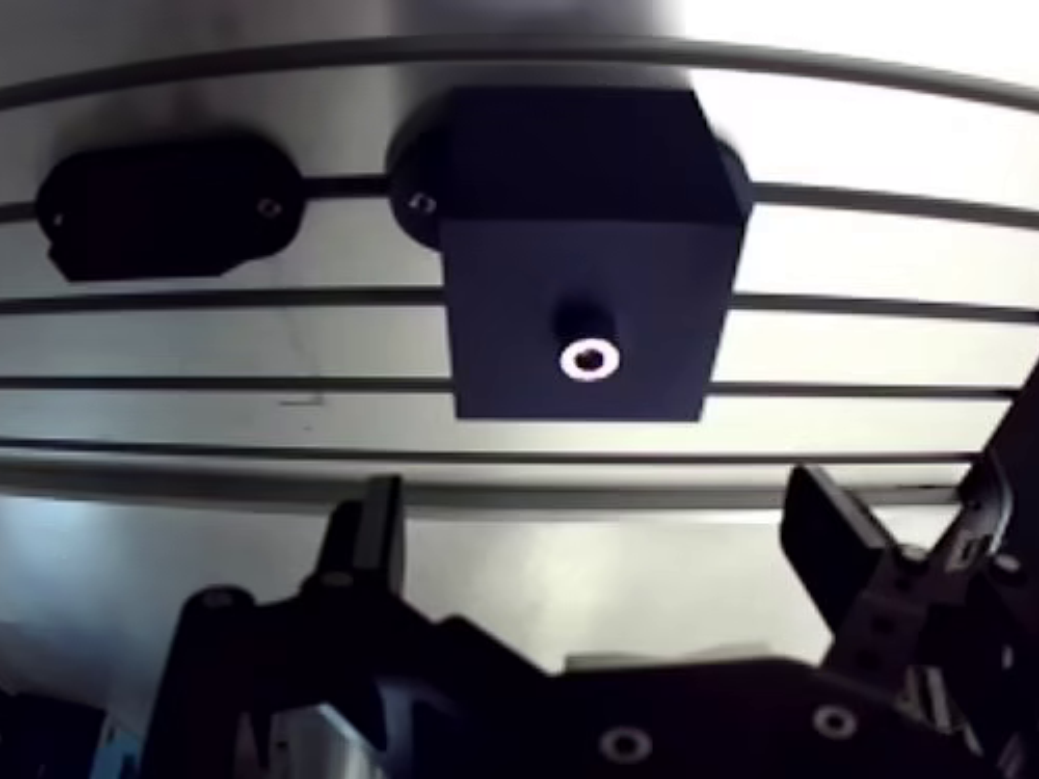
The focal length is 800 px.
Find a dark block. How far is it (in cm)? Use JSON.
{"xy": [578, 227], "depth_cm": 18.4}
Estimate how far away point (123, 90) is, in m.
0.234
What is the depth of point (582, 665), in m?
0.526
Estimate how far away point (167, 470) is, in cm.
40.3
